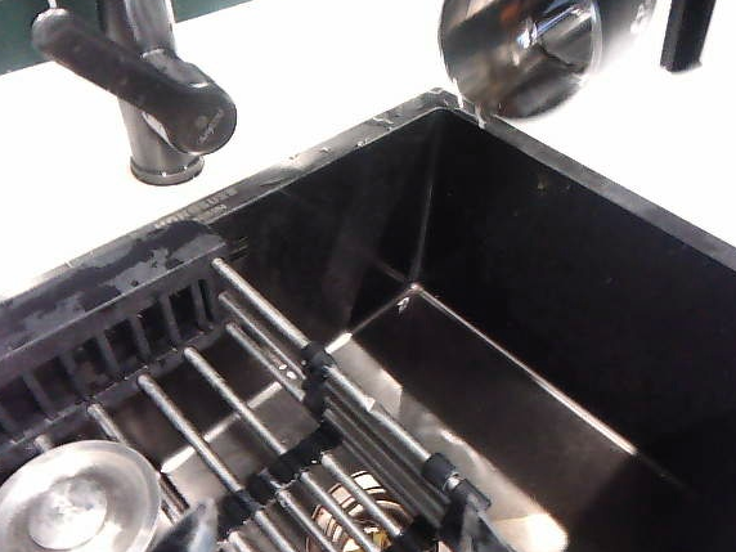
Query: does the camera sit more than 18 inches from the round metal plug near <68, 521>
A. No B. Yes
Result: A
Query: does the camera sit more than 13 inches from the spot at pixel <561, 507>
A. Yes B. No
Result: A
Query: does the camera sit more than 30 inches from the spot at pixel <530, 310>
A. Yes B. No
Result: B
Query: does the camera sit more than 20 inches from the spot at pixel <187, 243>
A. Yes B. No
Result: B
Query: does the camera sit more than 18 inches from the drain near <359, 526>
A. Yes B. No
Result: B
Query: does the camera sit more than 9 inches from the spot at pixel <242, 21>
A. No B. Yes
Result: B
